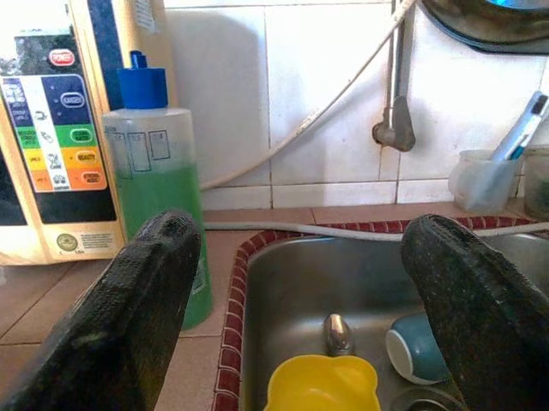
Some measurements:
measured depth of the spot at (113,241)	331 mm
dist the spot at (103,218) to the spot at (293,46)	310 mm
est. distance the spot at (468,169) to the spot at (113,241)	445 mm
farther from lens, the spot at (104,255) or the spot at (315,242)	the spot at (315,242)
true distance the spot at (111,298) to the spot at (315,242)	395 mm
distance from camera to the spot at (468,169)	468 mm
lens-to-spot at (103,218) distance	322 mm
